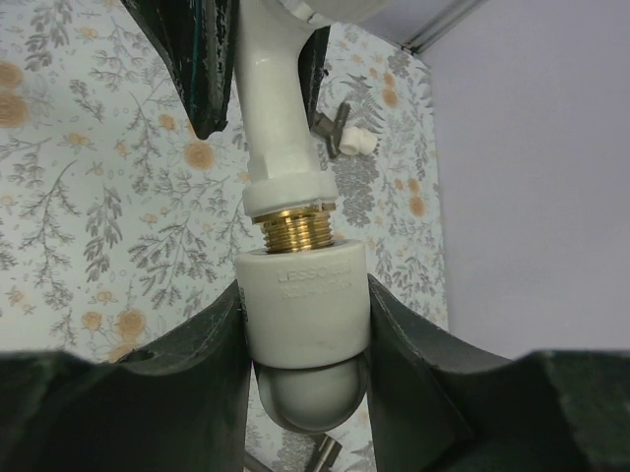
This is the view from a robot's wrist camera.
Find the distance between the surface at (511, 173) and the surface at (22, 305). I need it in metres.
0.692
Find the distance between the surface at (568, 165) and the surface at (519, 291). I need it in metres.
0.203
Find the distance between the surface at (42, 192) and the surface at (375, 241). I need it in metres.
0.456
